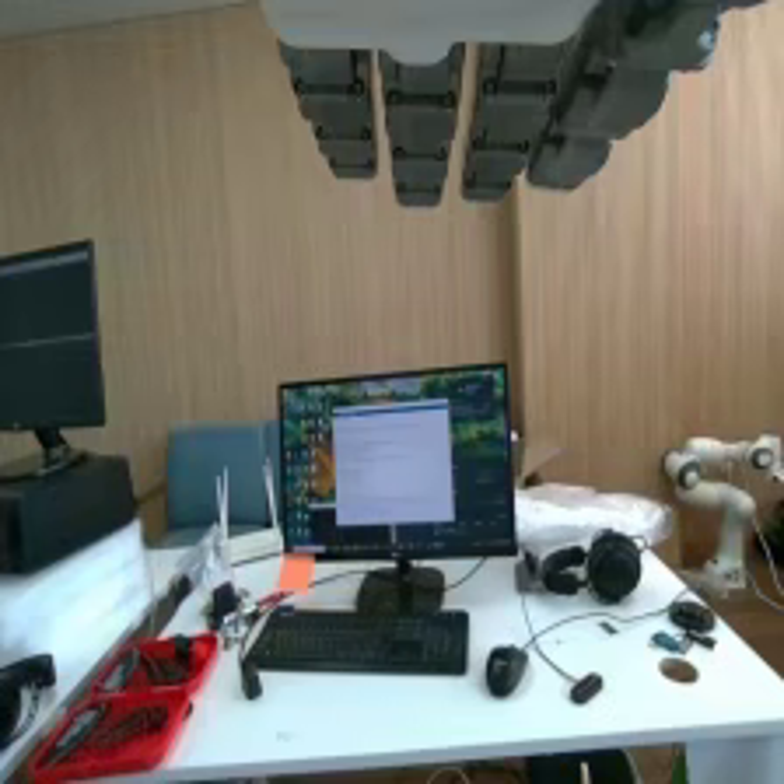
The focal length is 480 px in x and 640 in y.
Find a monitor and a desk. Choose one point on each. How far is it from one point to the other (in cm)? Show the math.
Monitor: pixel (397, 463), depth: about 110.4 cm
Desk: pixel (551, 719), depth: about 76.5 cm
Offset across the image: about 36.7 cm
Depth offset = 110.4 - 76.5 = 33.9 cm
Distance = sqrt(offset across the image^2 + depth offset^2) = sqrt(36.7^2 + 33.9^2) = 50.0 cm
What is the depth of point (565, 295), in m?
2.546
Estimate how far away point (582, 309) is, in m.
2.550
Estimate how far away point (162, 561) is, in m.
1.460
